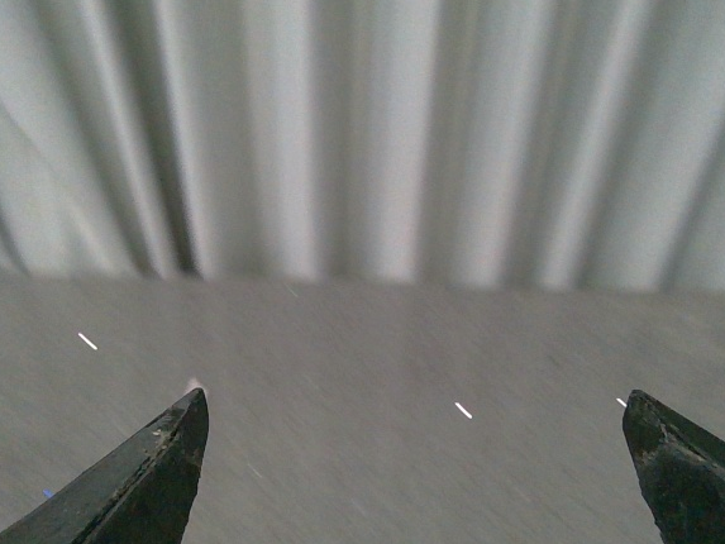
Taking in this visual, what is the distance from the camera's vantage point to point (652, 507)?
0.090 m

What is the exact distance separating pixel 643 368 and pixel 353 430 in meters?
0.316

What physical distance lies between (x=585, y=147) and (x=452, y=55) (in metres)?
0.190

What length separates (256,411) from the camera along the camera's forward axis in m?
0.462

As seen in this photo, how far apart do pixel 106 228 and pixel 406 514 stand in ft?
1.684

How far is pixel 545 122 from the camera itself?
0.591 meters

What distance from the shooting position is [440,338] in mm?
561

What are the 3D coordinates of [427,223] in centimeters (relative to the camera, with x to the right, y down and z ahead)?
(8.4, -6.3, 65.7)

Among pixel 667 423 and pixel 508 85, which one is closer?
pixel 667 423

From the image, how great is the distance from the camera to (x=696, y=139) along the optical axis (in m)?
0.580

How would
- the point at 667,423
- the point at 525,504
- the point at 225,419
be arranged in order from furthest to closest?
1. the point at 225,419
2. the point at 525,504
3. the point at 667,423

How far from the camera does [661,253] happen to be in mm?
654

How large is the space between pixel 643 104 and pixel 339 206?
0.381 metres

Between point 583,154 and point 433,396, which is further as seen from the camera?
point 583,154

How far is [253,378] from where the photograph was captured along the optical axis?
0.499 metres

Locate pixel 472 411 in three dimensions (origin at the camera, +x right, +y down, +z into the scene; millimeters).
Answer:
(103, 132, 469)

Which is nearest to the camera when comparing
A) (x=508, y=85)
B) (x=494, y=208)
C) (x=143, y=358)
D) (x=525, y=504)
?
(x=525, y=504)

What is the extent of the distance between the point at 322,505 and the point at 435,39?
0.462 meters

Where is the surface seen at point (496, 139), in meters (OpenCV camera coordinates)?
(0.161, -0.158, 0.607)

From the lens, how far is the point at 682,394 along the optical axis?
0.491 meters

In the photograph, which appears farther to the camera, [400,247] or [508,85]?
[400,247]

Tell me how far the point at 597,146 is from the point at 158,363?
54.1 cm

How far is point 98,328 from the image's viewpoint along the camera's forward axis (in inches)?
22.19
